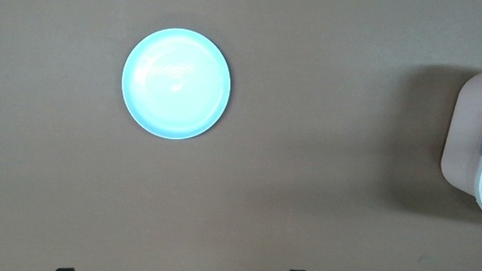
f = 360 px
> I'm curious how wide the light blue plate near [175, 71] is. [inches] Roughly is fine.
Around 7 inches across.
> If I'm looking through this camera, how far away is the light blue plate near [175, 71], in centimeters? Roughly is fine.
Roughly 61 centimeters from the viewpoint.
